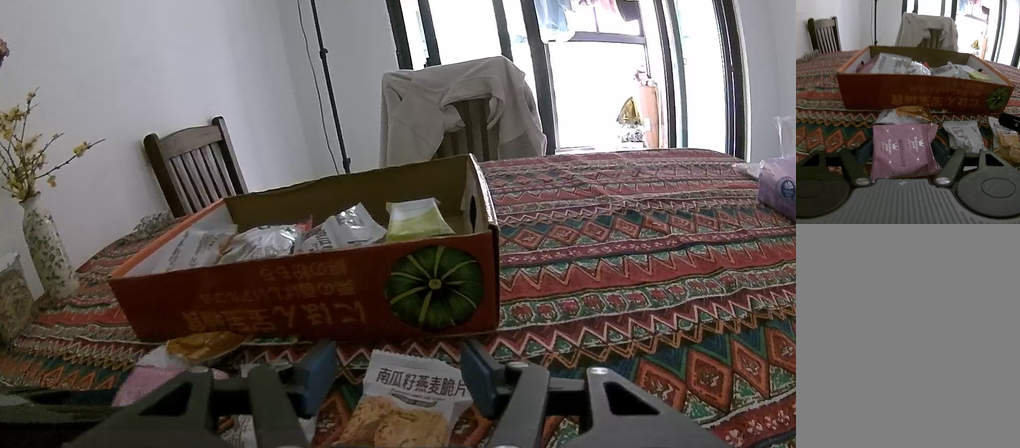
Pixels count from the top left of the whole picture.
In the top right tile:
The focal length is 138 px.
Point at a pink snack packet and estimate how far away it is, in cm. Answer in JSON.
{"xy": [904, 149], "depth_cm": 12.7}
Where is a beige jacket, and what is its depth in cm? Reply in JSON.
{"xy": [928, 31], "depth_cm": 103.5}
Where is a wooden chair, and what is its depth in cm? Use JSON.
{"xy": [824, 35], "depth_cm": 76.1}
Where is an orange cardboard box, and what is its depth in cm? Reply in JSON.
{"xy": [922, 95], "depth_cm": 21.5}
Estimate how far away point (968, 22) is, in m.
2.854
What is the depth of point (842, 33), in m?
1.141
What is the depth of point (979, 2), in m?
2.063
